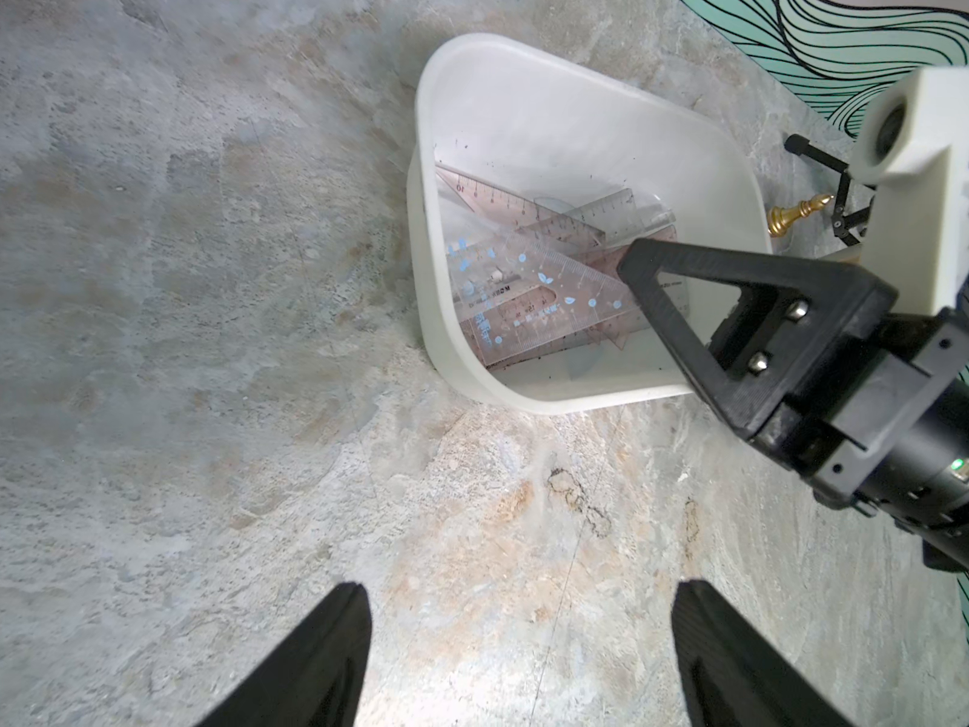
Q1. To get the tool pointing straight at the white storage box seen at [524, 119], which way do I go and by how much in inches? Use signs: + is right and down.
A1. [0.0, -4.0]

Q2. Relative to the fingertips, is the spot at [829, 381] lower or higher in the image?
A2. higher

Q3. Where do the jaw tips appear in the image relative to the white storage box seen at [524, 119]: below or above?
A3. below

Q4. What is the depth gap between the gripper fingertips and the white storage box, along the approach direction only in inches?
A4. 7.7

